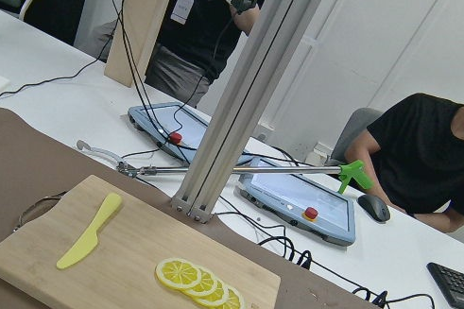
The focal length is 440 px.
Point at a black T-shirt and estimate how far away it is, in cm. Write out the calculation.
Pixel: (429, 168)
Edges: (425, 212), (438, 98)
Apparent size = sqrt((438 - 425)**2 + (212 - 98)**2) = 115 px
Real size ~ 41.4 cm
Depth = focal length * real size / apparent size = 440 * 41.4 / 115 = 158.4 cm
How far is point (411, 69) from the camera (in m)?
2.246
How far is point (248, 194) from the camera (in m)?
1.033
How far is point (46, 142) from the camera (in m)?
0.727
